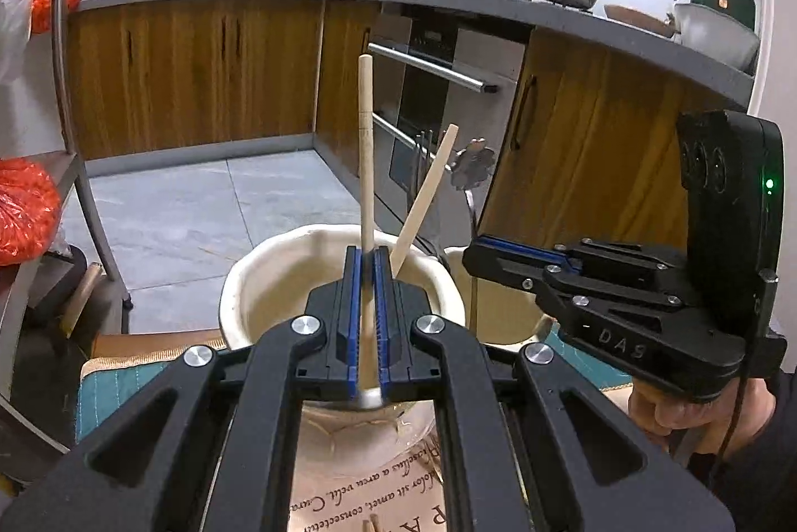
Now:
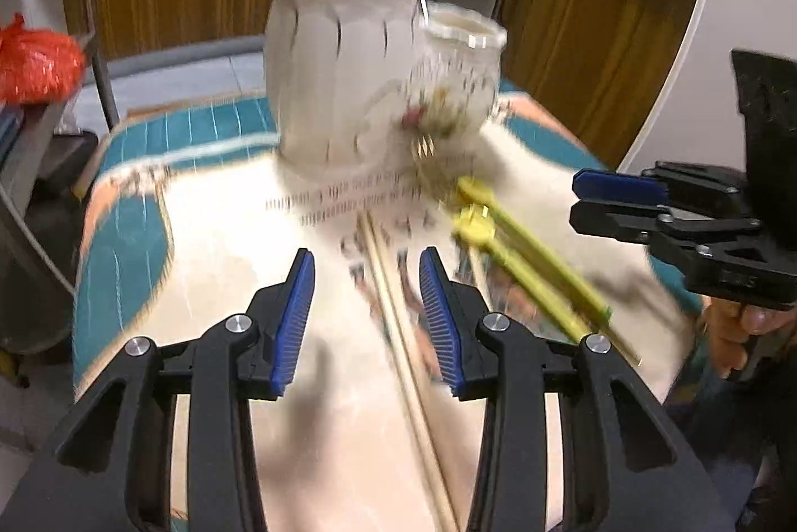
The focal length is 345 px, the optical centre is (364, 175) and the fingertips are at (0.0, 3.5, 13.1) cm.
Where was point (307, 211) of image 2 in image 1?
[309, 522]
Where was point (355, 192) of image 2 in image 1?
[360, 494]
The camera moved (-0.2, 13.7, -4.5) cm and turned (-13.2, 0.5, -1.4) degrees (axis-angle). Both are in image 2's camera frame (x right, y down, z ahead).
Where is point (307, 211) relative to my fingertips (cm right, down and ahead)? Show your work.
Match in image 1: (309, 522)
Lens distortion: too large to triangulate
Depth by eye ≈ 19.9 cm
Right of the camera = (x − centre x) × depth ÷ focal length = (307 − 364) × 19.9 ÷ 345 = -3.3 cm
Down from the camera = (y − centre y) × depth ÷ focal length = (211 − 175) × 19.9 ÷ 345 = 2.1 cm
From the fingertips = (right, down, depth) − fingertips = (-3.3, 2.1, 19.9) − (0.0, 3.5, 13.1) = (-3.3, -1.4, 6.8) cm
Between the fingers? no
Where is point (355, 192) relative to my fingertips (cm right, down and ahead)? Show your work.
Match in image 1: (360, 494)
Lens distortion: too large to triangulate
Depth by eye ≈ 21.7 cm
Right of the camera = (x − centre x) × depth ÷ focal length = (355 − 364) × 21.7 ÷ 345 = -0.6 cm
Down from the camera = (y − centre y) × depth ÷ focal length = (192 − 175) × 21.7 ÷ 345 = 1.1 cm
From the fingertips = (right, down, depth) − fingertips = (-0.6, 1.1, 21.7) − (0.0, 3.5, 13.1) = (-0.6, -2.4, 8.6) cm
Between the fingers? no
